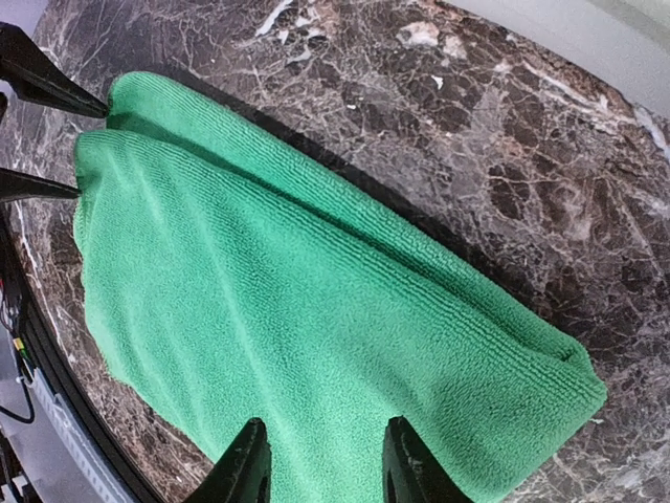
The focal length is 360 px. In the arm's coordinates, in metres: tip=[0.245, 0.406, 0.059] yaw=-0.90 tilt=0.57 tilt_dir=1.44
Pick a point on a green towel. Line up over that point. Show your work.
Green towel: at (254, 288)
Spot straight below the gripper: (362, 393)
Gap right in the picture ≈ -0.044 m
Gap up in the picture ≈ 0.036 m
Picture right, in the arm's axes = (cos(yaw), sin(yaw)) = (cos(-0.90), sin(-0.90)) = (0.622, -0.783)
Picture up, in the arm's axes = (-sin(yaw), cos(yaw)) = (0.783, 0.622)
Move = gap right × picture right + gap up × picture up = -0.044 × (0.622, -0.783) + 0.036 × (0.783, 0.622) = (0.001, 0.057) m
Goal = tip + move = (0.245, 0.406) + (0.001, 0.057) = (0.246, 0.463) m
Length of the move = √(0.001² + 0.057²) = 0.057 m
Lined up before the move (within 0.02 m)? 0.057 ≥ 0.02, so no
